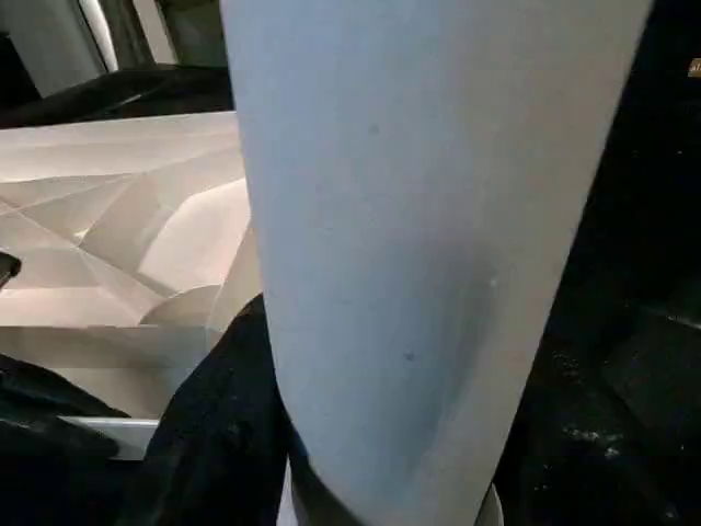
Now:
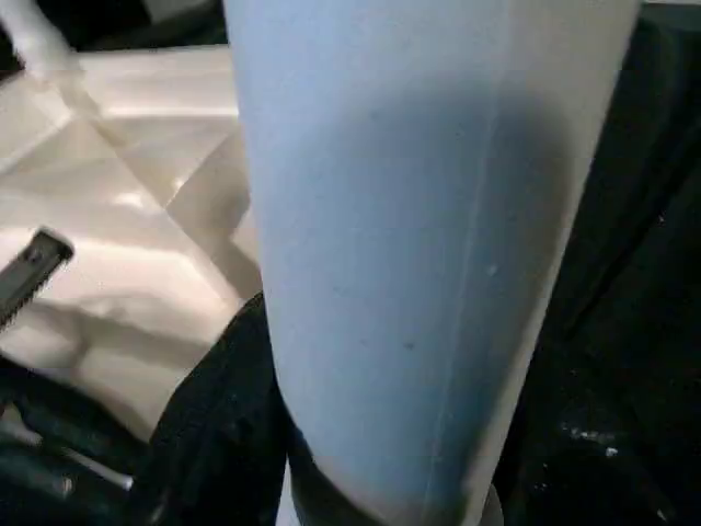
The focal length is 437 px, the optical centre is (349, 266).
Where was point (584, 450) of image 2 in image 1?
on the gripper
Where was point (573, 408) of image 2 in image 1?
on the gripper
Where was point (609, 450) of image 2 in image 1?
on the gripper
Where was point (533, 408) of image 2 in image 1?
on the gripper
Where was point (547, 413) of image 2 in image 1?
on the gripper
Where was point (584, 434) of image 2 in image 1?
on the gripper
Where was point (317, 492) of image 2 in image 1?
on the gripper
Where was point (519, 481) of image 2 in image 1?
on the gripper
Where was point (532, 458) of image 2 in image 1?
on the gripper
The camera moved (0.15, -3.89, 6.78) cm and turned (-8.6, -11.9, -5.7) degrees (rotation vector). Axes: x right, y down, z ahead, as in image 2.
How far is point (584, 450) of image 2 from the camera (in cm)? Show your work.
Same point in image 1: it moves with the camera, so can't triangulate
Depth ≈ 6.2 cm
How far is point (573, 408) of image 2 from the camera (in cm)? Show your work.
Same point in image 1: it moves with the camera, so can't triangulate
Depth ≈ 6.6 cm
